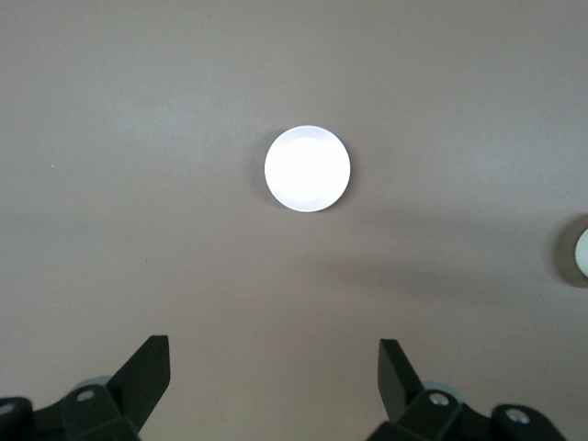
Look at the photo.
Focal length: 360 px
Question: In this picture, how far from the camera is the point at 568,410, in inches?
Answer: 22.9 inches

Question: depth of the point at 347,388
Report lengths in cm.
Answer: 59.1 centimetres

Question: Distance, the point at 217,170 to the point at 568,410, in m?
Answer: 0.688 metres

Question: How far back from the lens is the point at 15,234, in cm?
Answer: 57.0 centimetres

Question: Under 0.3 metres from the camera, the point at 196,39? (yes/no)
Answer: no

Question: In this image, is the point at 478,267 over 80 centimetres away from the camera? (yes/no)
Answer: no

